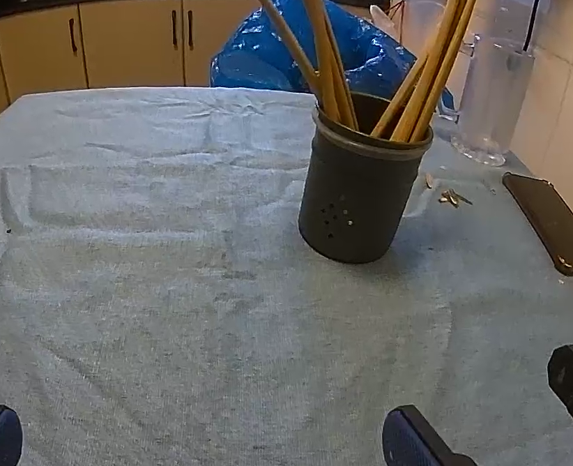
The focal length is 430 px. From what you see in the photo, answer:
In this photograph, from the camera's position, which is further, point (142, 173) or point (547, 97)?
point (547, 97)

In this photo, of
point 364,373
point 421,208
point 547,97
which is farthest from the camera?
point 547,97

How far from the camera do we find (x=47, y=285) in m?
0.249

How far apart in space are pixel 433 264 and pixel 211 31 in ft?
4.281

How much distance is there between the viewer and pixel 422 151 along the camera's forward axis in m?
0.264

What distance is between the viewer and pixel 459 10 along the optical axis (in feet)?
0.842

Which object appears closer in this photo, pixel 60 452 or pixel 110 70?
pixel 60 452

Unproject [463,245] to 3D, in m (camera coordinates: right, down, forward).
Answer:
(0.155, 0.007, 0.352)

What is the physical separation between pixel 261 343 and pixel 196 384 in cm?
4.6

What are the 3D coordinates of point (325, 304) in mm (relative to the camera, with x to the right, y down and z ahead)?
(26, 45, 274)

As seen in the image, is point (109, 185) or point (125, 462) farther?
point (109, 185)

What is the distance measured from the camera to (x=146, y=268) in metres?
0.275

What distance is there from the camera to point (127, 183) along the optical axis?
35.4 centimetres

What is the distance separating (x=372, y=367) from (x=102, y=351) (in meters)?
0.157

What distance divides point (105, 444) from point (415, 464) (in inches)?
6.06

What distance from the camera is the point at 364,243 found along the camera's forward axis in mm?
301

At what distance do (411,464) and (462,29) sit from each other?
0.897ft

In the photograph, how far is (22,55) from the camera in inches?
50.87

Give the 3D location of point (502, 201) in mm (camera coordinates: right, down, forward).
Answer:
(240, -39, 430)

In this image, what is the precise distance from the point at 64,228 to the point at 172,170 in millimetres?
118

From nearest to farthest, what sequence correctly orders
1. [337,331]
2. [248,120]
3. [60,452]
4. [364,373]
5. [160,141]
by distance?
1. [60,452]
2. [364,373]
3. [337,331]
4. [160,141]
5. [248,120]

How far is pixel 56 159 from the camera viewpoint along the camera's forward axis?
37.8 cm

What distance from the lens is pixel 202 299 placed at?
10.29 inches
